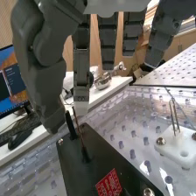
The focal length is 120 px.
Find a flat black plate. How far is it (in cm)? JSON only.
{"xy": [70, 163], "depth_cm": 16.6}
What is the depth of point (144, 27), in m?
2.985
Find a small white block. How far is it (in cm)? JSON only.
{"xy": [170, 150], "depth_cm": 12.2}
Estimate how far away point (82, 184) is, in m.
0.129
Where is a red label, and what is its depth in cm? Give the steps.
Pixel: (109, 183)
Edges: (97, 188), (118, 181)
Apparent size = √((118 - 97)² + (188 - 181)²) = 22 px
Physical size ≈ 1.9 cm
Distance = focal length × physical size / apparent size = 120 × 1.9 / 22 = 10.4 cm
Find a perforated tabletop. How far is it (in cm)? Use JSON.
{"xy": [130, 131], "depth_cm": 18.8}
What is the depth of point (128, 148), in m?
0.161
